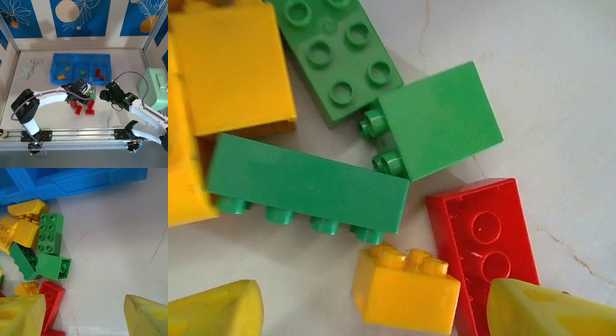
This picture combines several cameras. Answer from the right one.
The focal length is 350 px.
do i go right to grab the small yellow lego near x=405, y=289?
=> Yes
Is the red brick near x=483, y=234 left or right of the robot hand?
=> Right
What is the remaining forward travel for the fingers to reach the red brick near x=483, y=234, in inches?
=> 1.7in
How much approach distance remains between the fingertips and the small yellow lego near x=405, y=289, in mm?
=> 20mm
